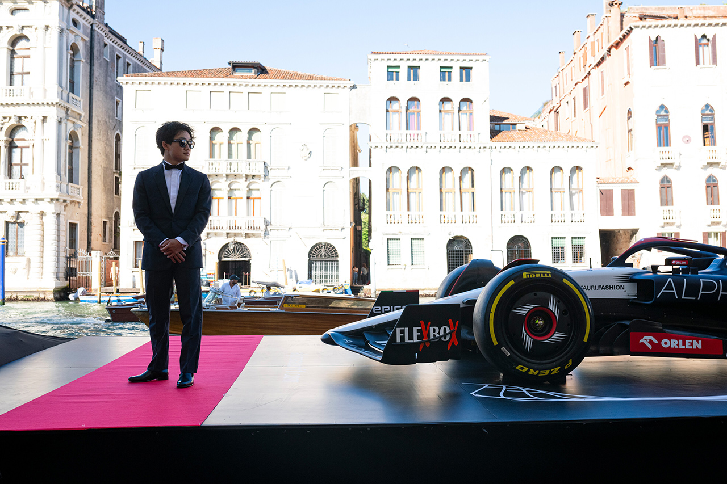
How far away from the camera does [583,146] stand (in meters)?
30.2

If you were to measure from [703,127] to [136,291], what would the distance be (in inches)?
1302

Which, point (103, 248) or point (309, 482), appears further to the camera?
point (103, 248)

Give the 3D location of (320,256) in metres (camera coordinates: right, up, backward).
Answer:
(-2.48, -0.82, -30.36)

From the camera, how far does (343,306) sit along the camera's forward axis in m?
11.6

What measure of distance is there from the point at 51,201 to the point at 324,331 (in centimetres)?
2422

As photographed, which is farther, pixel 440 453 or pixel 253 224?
pixel 253 224

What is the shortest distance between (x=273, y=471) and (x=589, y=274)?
259 centimetres

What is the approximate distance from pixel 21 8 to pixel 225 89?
38.0 feet

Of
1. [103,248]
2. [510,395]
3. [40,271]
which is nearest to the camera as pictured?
[510,395]

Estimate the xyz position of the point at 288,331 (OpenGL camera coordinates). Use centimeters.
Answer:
(-155, -184, -1083)

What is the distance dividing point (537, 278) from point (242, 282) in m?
28.3

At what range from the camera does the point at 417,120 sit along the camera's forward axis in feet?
101

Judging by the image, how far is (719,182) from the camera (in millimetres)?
29391

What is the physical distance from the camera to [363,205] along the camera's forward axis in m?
56.1

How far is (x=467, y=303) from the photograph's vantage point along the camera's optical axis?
364 centimetres

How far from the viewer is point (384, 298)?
189 inches

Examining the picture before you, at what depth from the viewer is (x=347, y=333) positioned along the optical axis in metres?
3.76

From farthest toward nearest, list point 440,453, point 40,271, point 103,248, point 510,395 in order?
point 103,248 → point 40,271 → point 510,395 → point 440,453

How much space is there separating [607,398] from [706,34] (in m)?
34.7

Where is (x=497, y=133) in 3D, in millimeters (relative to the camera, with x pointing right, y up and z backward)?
(8265, 6710, -32344)

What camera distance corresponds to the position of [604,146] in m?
34.4

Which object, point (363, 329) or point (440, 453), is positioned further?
point (363, 329)
